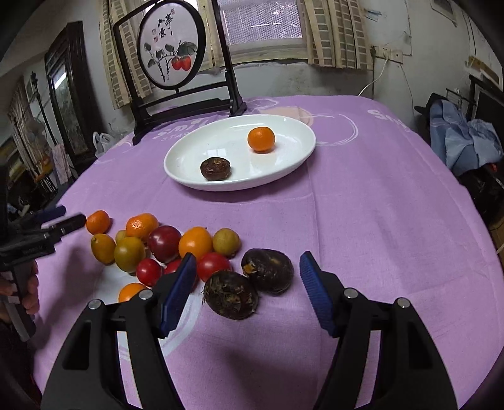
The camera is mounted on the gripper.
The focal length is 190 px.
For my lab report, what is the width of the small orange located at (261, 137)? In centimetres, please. 4.4 cm.
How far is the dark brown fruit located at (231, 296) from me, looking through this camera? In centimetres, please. 12.9 cm.
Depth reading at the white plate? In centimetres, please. 37.9 cm.
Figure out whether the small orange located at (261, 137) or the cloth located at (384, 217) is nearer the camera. The cloth.
